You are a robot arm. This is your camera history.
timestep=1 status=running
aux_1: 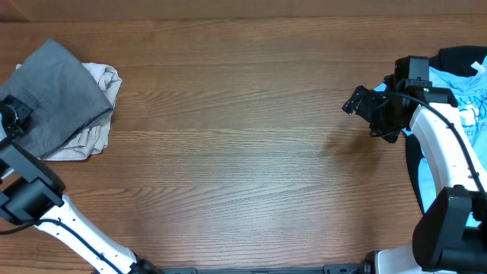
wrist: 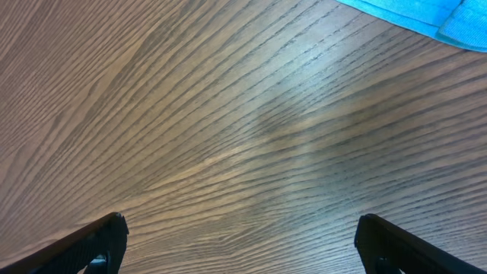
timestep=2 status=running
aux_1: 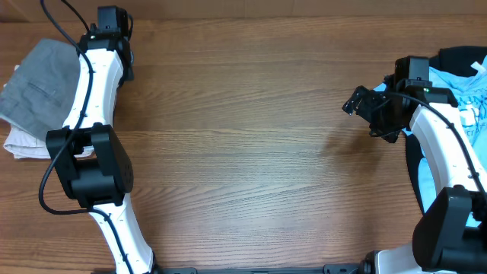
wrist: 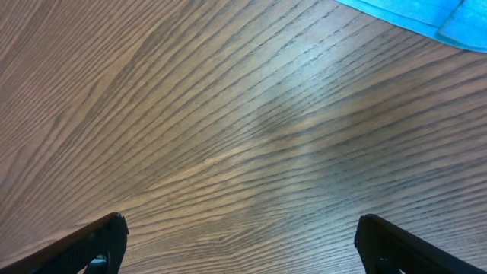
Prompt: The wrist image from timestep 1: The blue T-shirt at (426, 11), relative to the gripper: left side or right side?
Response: From what I can see, right.

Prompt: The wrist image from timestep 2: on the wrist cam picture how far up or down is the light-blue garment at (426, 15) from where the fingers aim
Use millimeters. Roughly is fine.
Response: A correction of 76 millimeters up.

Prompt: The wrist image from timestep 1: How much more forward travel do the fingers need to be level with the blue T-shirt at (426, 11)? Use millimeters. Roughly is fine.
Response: Approx. 88 millimeters.

